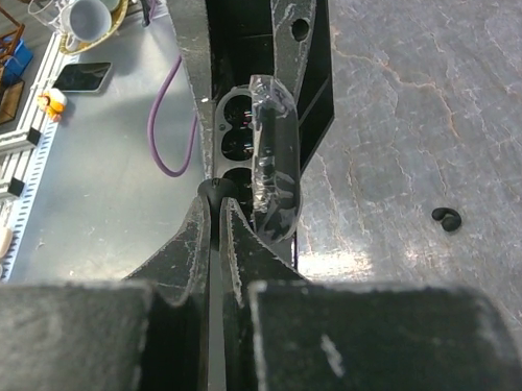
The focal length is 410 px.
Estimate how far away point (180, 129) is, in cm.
63.2
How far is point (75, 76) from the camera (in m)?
0.822
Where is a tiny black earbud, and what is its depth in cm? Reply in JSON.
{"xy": [448, 216], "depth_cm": 40.3}
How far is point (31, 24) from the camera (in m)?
2.917
